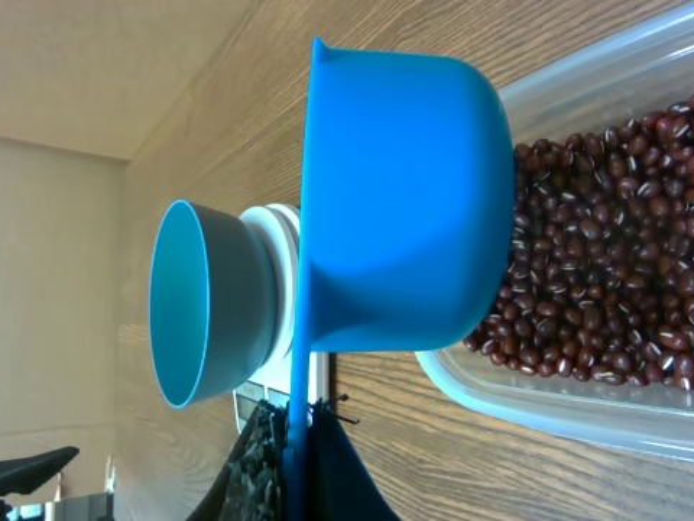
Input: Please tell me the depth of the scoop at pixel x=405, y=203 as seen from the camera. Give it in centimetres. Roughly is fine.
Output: 9 centimeters
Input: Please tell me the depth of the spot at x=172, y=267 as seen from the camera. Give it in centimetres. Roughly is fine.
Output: 44 centimeters
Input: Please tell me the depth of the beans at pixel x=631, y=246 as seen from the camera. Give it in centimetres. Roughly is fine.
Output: 18 centimeters
